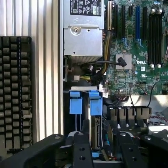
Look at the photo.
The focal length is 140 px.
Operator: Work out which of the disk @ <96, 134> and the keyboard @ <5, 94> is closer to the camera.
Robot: the disk
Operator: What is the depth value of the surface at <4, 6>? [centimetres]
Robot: 37.2 centimetres
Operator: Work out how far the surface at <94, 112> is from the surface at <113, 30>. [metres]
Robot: 0.240 metres
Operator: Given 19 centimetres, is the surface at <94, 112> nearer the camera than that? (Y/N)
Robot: N
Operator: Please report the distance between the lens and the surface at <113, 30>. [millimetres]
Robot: 367 millimetres
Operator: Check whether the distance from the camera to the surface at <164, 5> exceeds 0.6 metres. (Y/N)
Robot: N
